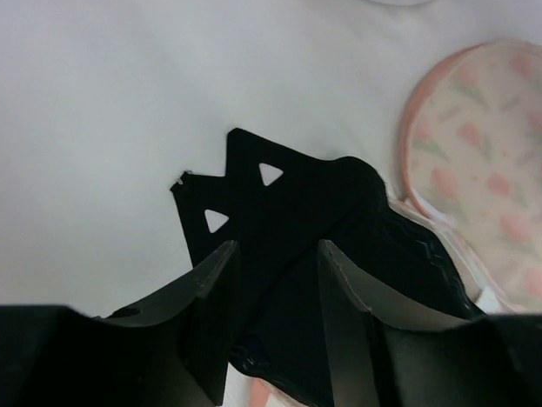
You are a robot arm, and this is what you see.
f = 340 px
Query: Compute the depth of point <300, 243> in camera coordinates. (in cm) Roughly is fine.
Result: Estimated at 26cm.
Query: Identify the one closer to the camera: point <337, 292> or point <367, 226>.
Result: Point <337, 292> is in front.
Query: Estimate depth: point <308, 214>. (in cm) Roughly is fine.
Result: Close to 27cm.
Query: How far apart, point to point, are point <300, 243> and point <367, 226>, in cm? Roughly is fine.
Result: I'd say 5cm.
